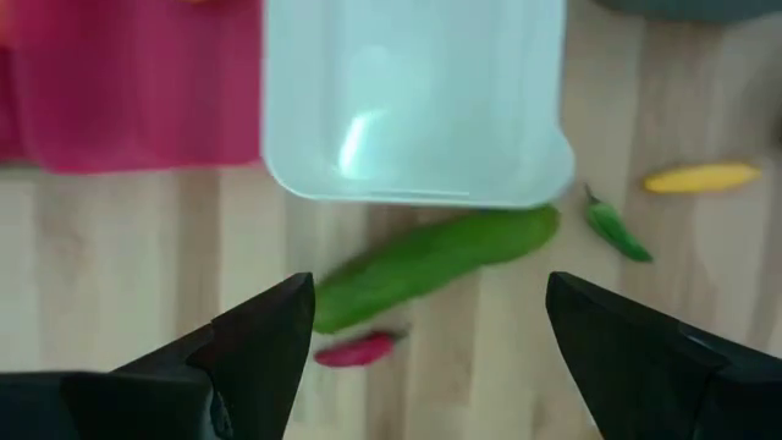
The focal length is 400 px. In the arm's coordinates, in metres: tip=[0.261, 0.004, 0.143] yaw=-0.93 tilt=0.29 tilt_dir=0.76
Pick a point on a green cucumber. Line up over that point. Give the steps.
Green cucumber: at (435, 264)
Spot straight below the gripper: (421, 247)
Error right in the picture ≈ 0.007 m
Error up in the picture ≈ -0.009 m
Picture right, in the arm's axes = (cos(yaw), sin(yaw)) = (cos(-0.93), sin(-0.93)) = (0.598, -0.802)
Picture up, in the arm's axes = (-sin(yaw), cos(yaw)) = (0.802, 0.598)
Move = error right × picture right + error up × picture up = 0.007 × (0.598, -0.802) + (-0.009) × (0.802, 0.598) = (-0.003, -0.011) m
Goal = tip + move = (0.261, 0.004) + (-0.003, -0.011) = (0.258, -0.007) m
Distance to move = √((-0.003)² + (-0.011)²) = 0.011 m
Lined up before moving (within 0.02 m)? 0.011 < 0.02, so yes
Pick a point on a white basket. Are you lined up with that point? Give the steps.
White basket: at (416, 110)
Spot straight below the gripper: (421, 247)
Error right in the picture ≈ -0.003 m
Error up in the picture ≈ 0.082 m
Picture right, in the arm's axes = (cos(yaw), sin(yaw)) = (cos(-0.93), sin(-0.93)) = (0.598, -0.802)
Picture up, in the arm's axes = (-sin(yaw), cos(yaw)) = (0.802, 0.598)
Move = error right × picture right + error up × picture up = -0.003 × (0.598, -0.802) + 0.082 × (0.802, 0.598) = (0.064, 0.051) m
Goal = tip + move = (0.261, 0.004) + (0.064, 0.051) = (0.325, 0.055) m
Distance to move = √(0.064² + 0.051²) = 0.082 m
Lined up (within 0.02 m)? 0.082 ≥ 0.02, so no
